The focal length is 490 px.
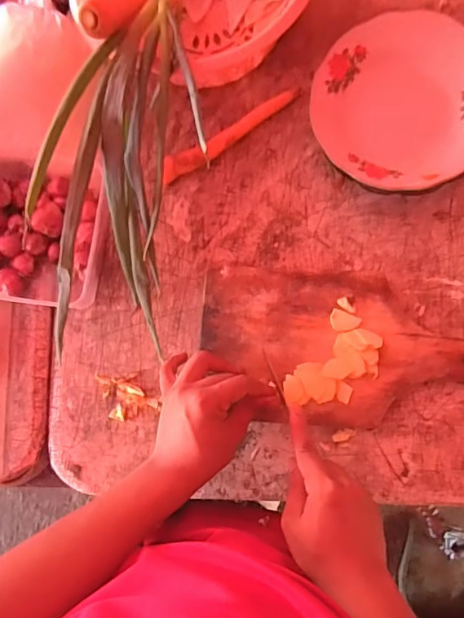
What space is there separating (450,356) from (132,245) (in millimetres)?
330

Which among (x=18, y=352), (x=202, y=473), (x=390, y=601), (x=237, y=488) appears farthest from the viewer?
(x=18, y=352)

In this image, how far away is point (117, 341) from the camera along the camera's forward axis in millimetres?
550

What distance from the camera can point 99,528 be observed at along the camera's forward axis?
14.88 inches

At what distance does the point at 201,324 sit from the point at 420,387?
0.24 meters

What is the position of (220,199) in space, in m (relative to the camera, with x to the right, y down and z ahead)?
(-0.013, -0.114, 0.573)

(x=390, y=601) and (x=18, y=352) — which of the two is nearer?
(x=390, y=601)

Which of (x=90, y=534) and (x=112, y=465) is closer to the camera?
(x=90, y=534)

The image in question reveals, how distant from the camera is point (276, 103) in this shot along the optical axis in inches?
22.59

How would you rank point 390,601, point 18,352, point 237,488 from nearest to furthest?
1. point 390,601
2. point 237,488
3. point 18,352

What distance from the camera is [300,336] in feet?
1.68

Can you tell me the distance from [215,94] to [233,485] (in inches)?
17.00

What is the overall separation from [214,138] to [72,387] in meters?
0.31

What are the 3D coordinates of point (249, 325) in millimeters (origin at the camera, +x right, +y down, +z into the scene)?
(18, 22, 521)

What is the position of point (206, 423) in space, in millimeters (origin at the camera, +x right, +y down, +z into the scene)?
(-23, 105, 427)

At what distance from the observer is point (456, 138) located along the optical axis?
1.751 feet

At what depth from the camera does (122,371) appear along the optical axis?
0.54 metres

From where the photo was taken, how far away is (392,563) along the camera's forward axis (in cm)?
115.8

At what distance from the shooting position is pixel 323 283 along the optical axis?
527 mm

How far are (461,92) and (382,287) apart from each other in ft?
0.68

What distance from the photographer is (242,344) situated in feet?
1.70

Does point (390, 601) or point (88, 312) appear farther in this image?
point (88, 312)

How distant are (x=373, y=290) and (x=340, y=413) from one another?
131 millimetres
